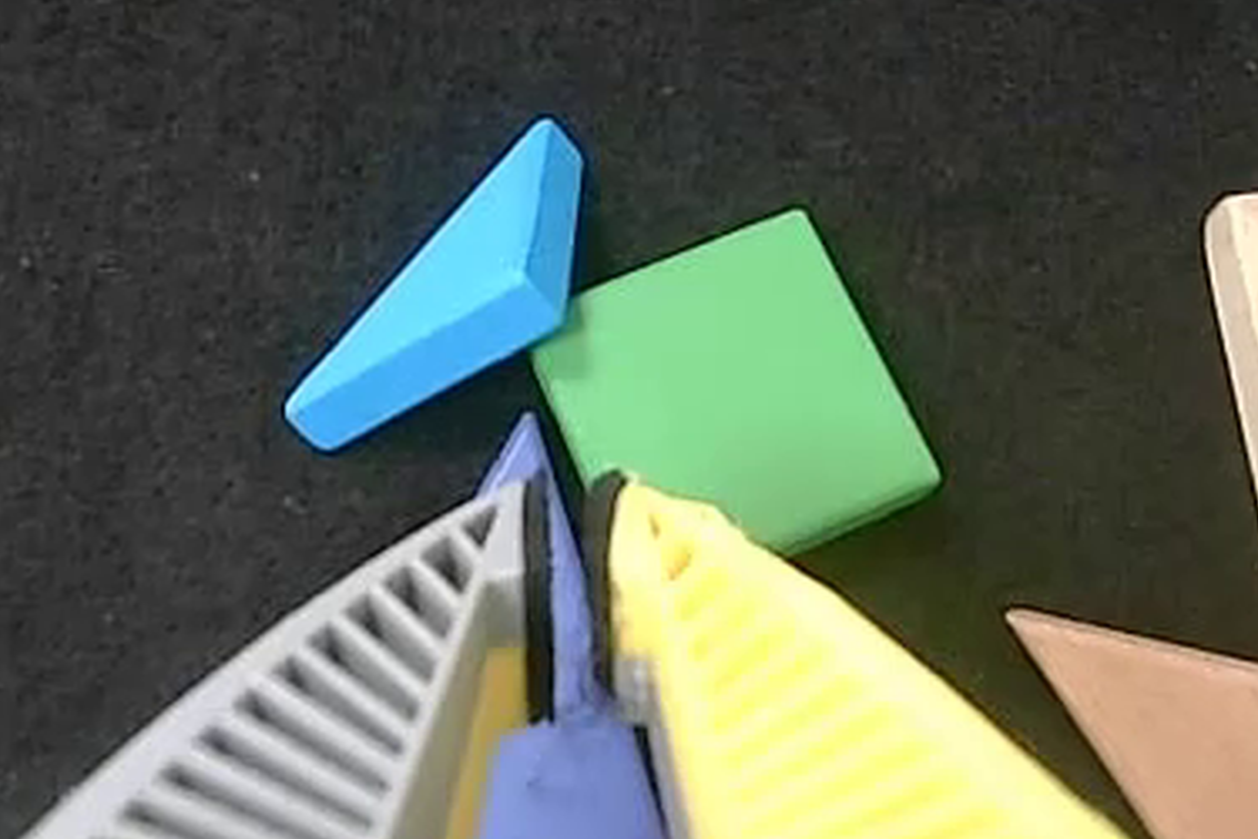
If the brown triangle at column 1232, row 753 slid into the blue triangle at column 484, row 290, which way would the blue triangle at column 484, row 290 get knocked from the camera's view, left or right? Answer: left
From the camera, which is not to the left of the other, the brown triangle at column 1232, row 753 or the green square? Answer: the brown triangle
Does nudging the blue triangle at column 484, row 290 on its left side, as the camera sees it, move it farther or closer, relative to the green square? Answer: closer
